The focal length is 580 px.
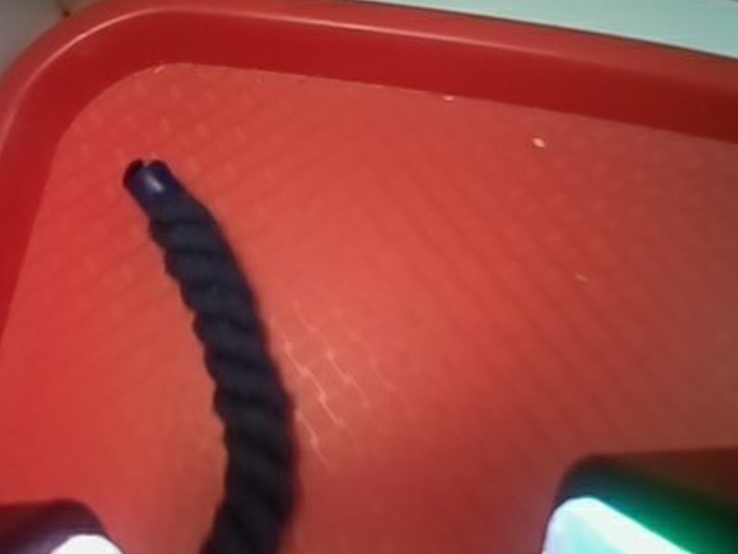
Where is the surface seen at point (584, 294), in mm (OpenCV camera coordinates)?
(60, 5, 163)

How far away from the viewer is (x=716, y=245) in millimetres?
168

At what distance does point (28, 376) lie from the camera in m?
0.15

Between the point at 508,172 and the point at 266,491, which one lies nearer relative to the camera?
the point at 266,491

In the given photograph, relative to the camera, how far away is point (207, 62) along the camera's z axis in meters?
0.18

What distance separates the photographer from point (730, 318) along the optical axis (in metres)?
0.16

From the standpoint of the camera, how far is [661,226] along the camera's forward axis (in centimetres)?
16.9

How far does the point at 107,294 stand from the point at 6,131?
53 mm

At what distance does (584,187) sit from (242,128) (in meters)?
0.10

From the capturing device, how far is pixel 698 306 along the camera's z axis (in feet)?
0.53

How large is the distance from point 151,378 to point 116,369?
1.0cm

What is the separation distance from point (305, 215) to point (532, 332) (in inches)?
2.82

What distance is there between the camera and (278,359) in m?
0.16

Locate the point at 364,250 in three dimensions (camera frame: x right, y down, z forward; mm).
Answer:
(-1, -7, 165)

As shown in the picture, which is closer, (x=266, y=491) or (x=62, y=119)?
(x=266, y=491)

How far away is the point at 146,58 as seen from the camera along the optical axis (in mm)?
178

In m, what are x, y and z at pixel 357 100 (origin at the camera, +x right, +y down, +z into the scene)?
(-0.003, -0.053, 0.178)

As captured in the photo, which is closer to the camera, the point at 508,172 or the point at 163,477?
the point at 163,477

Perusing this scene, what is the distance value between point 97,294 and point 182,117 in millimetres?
59

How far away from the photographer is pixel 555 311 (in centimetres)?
16.1

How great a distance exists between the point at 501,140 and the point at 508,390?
0.07 metres
